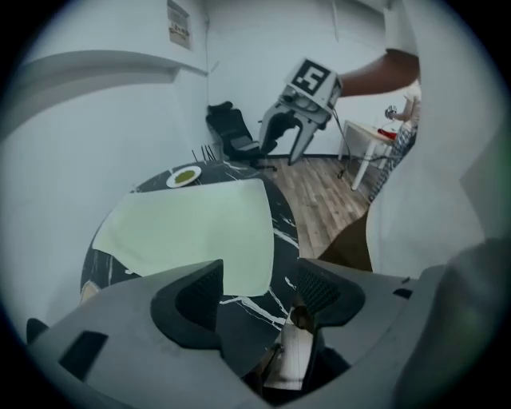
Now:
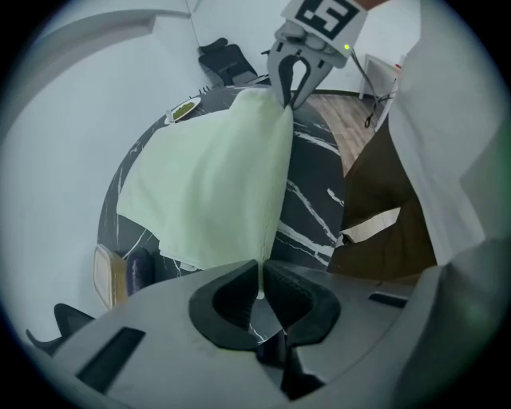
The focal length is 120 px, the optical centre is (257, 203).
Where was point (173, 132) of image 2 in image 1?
[174, 200]
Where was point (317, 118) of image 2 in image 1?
[286, 212]
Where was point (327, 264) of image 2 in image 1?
[280, 329]
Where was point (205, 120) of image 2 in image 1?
[202, 199]
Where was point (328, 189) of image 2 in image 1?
[285, 277]
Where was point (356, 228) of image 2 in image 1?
hidden
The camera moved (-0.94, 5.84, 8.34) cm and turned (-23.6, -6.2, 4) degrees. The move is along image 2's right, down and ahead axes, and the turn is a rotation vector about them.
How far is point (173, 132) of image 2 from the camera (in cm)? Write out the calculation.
Match in image 1: (174, 200)
Lens distortion: too large to triangulate
Depth by eye ≈ 25.9 cm
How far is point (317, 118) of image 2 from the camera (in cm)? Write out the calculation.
Match in image 1: (286, 212)
Lens distortion: too large to triangulate
Depth by eye ≈ 18.5 cm
